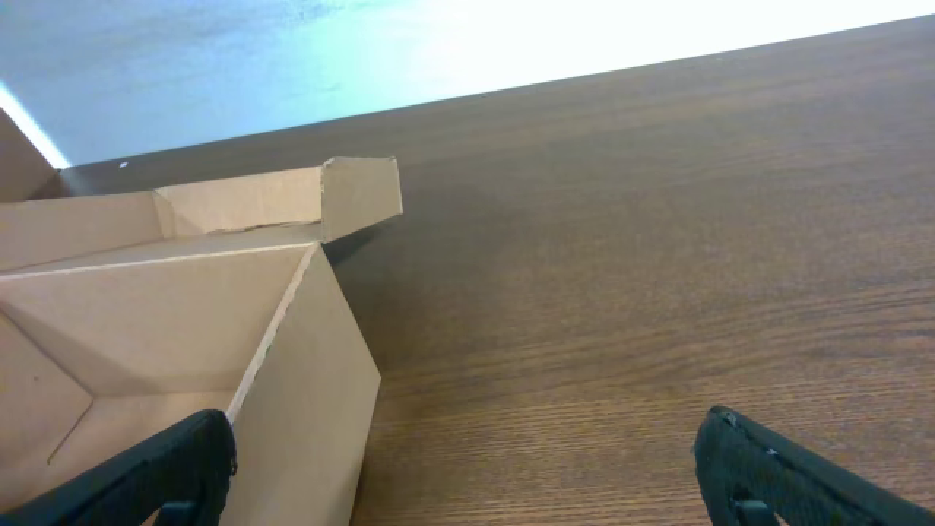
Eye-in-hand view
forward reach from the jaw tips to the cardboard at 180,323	6 inches
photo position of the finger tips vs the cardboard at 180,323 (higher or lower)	lower
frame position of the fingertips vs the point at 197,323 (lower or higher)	lower
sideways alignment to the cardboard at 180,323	6 inches left
